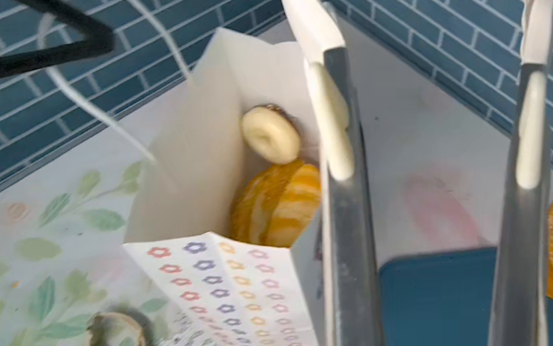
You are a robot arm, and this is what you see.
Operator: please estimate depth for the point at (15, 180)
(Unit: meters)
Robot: 0.803 meters
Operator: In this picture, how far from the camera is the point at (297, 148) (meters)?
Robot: 0.508 meters
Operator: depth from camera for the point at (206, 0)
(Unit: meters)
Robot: 0.827 meters
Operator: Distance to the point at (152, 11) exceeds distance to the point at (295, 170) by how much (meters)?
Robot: 0.287 meters
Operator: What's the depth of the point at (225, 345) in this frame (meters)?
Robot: 0.546 meters
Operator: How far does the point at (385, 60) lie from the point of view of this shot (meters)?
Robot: 0.798 meters
